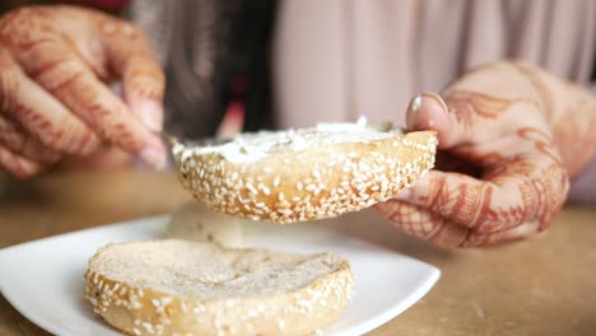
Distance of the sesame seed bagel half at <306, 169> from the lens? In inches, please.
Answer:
14.9 inches.
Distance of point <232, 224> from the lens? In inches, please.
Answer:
18.8 inches.
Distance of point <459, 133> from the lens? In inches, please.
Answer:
17.7 inches.
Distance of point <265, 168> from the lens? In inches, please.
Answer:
14.9 inches.
